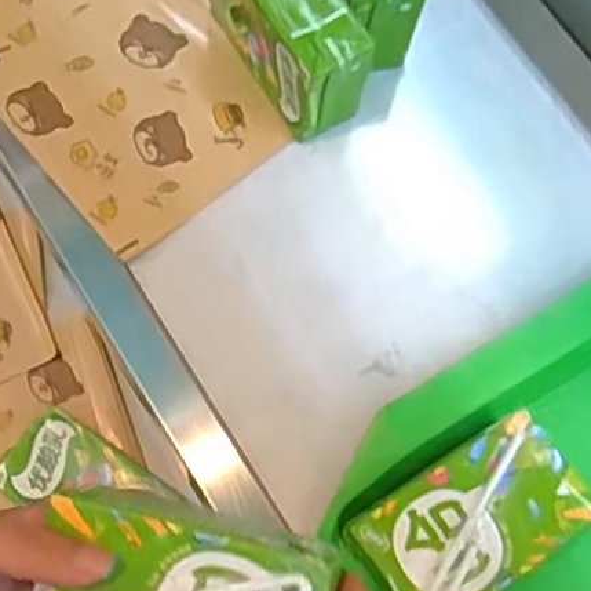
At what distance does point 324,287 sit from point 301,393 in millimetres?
62

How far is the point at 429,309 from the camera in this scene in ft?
1.627

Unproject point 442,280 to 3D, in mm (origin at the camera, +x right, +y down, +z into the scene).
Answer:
(83, -7, 505)

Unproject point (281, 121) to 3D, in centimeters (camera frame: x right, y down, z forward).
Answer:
(-0.9, -10.0, 52.5)

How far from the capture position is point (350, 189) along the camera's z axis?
517mm

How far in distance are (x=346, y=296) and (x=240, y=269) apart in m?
0.062

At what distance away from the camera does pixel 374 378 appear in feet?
1.570

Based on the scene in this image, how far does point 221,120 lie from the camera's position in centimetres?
52.4

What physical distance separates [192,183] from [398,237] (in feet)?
0.406

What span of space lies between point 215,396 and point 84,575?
195 mm

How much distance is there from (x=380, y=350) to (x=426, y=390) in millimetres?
48

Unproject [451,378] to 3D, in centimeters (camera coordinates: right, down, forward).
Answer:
(7.8, 4.3, 44.4)

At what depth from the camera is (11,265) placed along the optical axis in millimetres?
608

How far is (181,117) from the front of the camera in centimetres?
52.5

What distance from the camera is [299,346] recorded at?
484 millimetres

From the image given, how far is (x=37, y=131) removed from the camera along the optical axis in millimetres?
509

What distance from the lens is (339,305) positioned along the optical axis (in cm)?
49.1

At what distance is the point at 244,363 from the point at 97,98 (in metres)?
0.185
